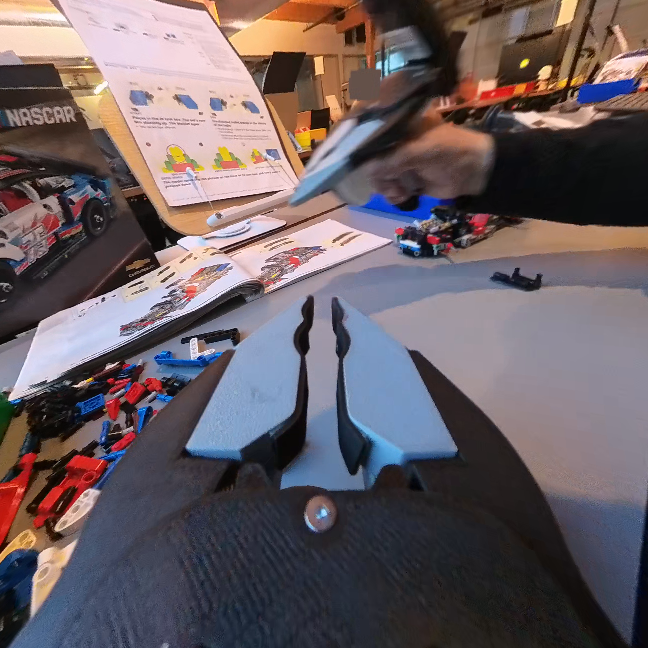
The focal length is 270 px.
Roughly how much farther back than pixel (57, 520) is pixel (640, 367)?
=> 3.9 cm
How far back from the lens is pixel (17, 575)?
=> 14.5 cm
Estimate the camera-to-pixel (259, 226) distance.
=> 65.5 cm
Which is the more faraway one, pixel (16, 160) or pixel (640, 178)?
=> pixel (16, 160)
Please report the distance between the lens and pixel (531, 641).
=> 3.7 cm
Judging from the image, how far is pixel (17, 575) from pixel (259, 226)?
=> 63.0 cm
